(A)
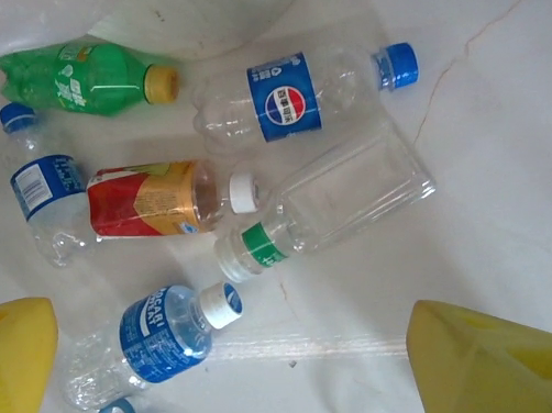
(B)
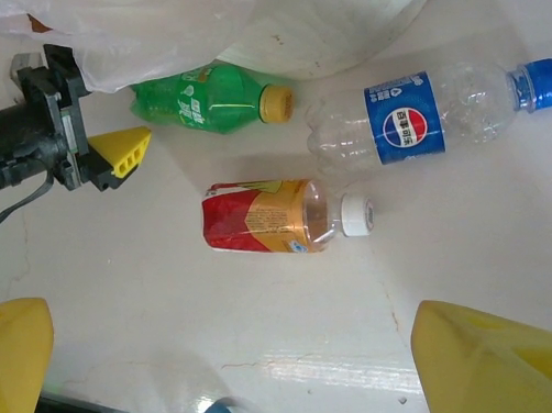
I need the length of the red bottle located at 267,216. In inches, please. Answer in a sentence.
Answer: The longest visible dimension of the red bottle located at 267,216 is 5 inches.
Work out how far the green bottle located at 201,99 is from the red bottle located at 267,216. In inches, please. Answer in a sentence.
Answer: The 3D distance between the green bottle located at 201,99 and the red bottle located at 267,216 comes to 4 inches.
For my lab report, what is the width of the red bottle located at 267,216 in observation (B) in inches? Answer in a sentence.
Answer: The physical width of the red bottle located at 267,216 in observation (B) comes out to 2 inches.
